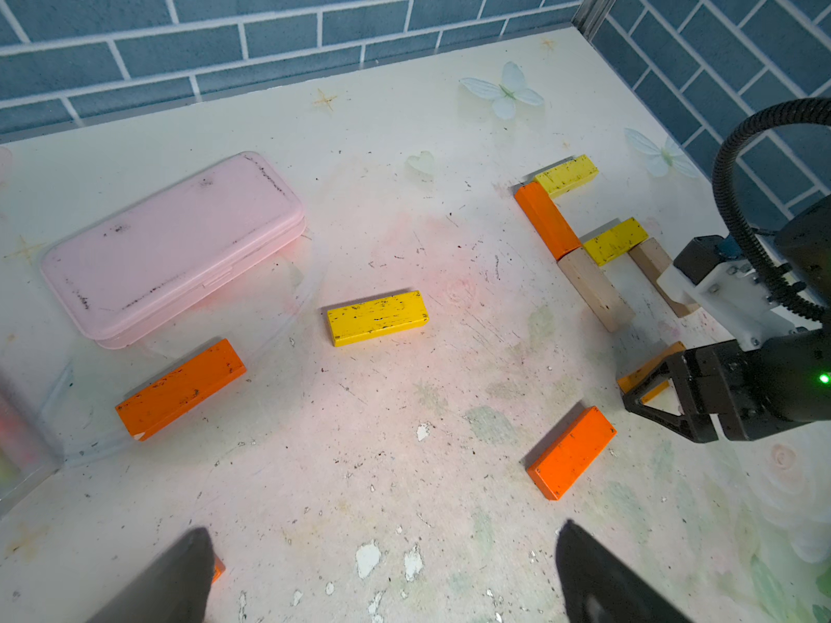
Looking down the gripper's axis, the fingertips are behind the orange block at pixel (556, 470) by 15 cm.
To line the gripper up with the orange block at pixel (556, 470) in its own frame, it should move 14 cm to the right and 14 cm down.
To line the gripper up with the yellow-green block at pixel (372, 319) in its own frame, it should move 1 cm to the left and 4 cm down.
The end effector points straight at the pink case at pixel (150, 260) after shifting 19 cm to the left and 1 cm up.
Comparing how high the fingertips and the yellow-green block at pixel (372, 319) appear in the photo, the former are lower.
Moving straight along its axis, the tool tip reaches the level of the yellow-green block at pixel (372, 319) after 22 cm.
